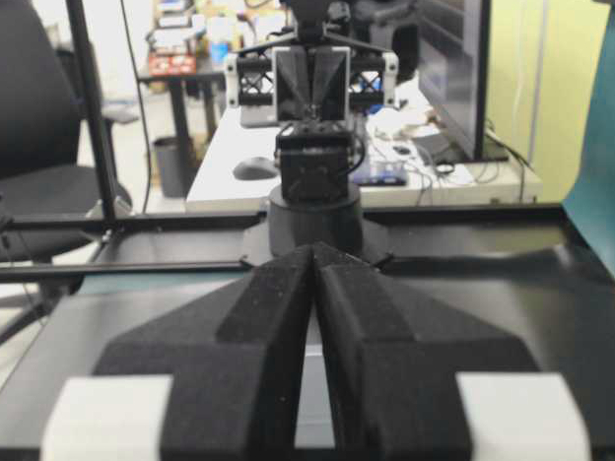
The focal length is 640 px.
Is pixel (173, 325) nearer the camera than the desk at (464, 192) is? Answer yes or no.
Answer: yes
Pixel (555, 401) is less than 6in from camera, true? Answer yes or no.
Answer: yes
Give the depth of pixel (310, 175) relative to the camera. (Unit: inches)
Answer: It's roughly 26.3in from the lens.
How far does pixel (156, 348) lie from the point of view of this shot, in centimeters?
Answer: 8.4cm, roughly.
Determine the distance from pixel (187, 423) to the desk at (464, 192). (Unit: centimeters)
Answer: Roughly 113.9cm in a straight line.
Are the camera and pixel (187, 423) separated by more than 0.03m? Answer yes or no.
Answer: yes
